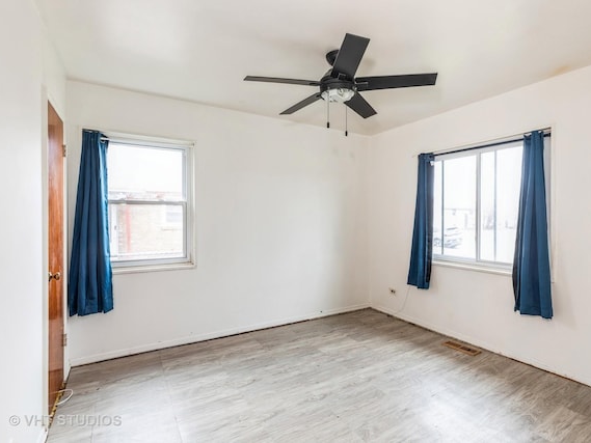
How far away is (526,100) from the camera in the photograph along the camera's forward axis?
295cm

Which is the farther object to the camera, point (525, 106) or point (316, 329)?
point (316, 329)

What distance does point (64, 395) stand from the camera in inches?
99.6

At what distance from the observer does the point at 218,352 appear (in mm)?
3305

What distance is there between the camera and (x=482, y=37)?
2224 mm

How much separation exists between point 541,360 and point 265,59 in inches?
145

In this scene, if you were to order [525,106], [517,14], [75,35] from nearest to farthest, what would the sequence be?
[517,14]
[75,35]
[525,106]

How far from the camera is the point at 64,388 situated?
2626mm

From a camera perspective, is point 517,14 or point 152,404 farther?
point 152,404

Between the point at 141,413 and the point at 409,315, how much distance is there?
326cm

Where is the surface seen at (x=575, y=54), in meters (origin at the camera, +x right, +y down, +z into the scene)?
(2.20, -1.31, 2.39)

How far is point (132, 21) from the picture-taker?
84.7 inches

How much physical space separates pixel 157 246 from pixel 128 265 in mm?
335

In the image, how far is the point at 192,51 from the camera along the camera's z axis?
2.51 m

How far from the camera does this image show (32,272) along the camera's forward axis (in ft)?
5.98

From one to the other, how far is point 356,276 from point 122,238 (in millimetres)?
3151

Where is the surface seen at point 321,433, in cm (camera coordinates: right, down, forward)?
(17, 140, 206)

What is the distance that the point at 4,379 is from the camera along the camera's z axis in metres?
1.40

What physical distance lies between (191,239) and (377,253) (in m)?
2.68

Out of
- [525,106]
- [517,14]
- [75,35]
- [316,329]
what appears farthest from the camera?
[316,329]

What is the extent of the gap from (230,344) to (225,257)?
97 centimetres

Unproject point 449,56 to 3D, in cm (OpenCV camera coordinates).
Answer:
(124, -133, 249)

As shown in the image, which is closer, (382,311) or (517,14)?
(517,14)
